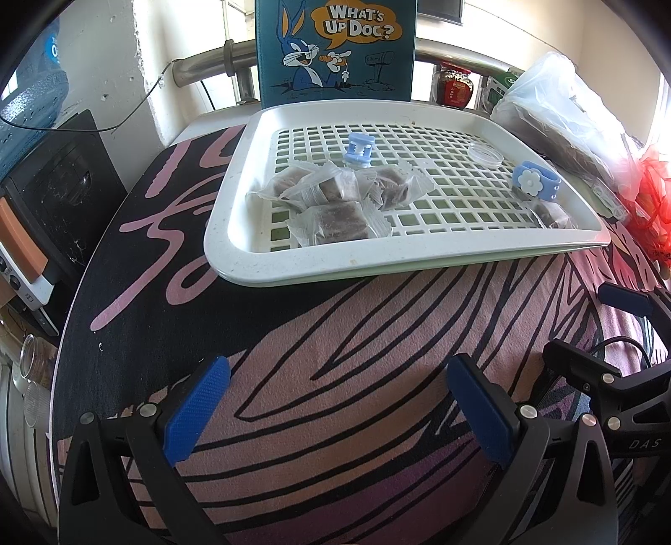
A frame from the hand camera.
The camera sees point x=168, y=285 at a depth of five inches.
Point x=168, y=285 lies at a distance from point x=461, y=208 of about eight inches.
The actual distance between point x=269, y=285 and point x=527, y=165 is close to nine inches.
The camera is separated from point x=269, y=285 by four inches.
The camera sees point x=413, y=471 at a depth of three inches.
